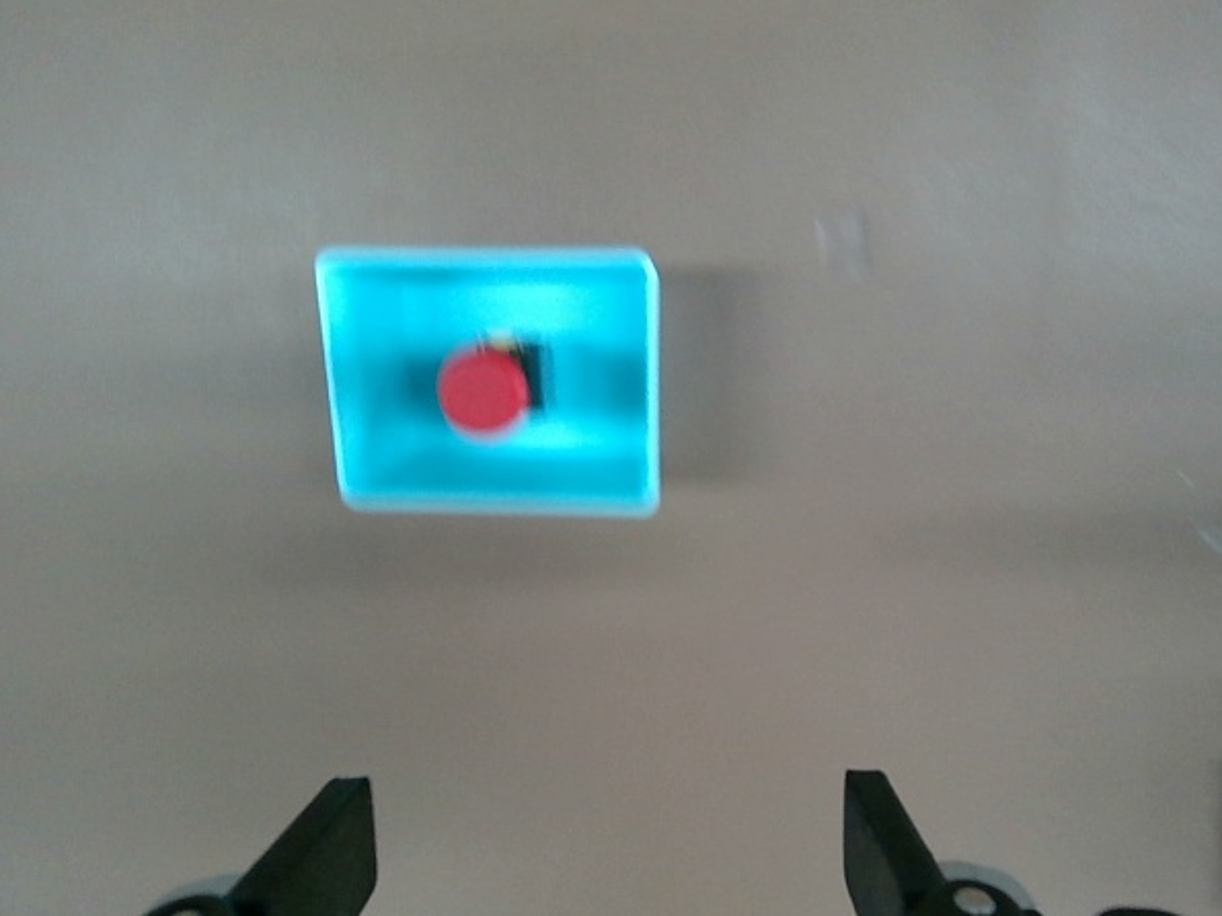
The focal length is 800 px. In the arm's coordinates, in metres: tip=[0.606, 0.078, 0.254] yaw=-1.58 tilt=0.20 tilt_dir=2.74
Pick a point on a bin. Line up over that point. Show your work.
Bin: at (619, 360)
Spot straight below the gripper: (683, 471)
Gap right in the picture ≈ -0.032 m
Gap up in the picture ≈ 0.059 m
Picture right, in the arm's axes = (cos(yaw), sin(yaw)) = (cos(-1.58), sin(-1.58)) = (-0.009, -1.000)
Picture up, in the arm's axes = (-sin(yaw), cos(yaw)) = (1.000, -0.009)
Move = gap right × picture right + gap up × picture up = -0.032 × (-0.009, -1.000) + 0.059 × (1.000, -0.009) = (0.059, 0.031) m
New position = tip + move = (0.606, 0.078) + (0.059, 0.031) = (0.665, 0.109) m
Distance to move = √(0.059² + 0.031²) = 0.067 m
Lined up before moving (within 0.02 m)? 0.067 ≥ 0.02, so no
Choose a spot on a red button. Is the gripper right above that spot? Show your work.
Red button: at (487, 393)
Spot straight below the gripper: (683, 471)
Gap right in the picture ≈ -0.078 m
Gap up in the picture ≈ 0.054 m
Picture right, in the arm's axes = (cos(yaw), sin(yaw)) = (cos(-1.58), sin(-1.58)) = (-0.009, -1.000)
Picture up, in the arm's axes = (-sin(yaw), cos(yaw)) = (1.000, -0.009)
Move = gap right × picture right + gap up × picture up = -0.078 × (-0.009, -1.000) + 0.054 × (1.000, -0.009) = (0.055, 0.078) m
New position = tip + move = (0.606, 0.078) + (0.055, 0.078) = (0.661, 0.156) m
Distance to move = √(0.055² + 0.078²) = 0.095 m
Lined up (within 0.02 m)? 0.095 ≥ 0.02, so no
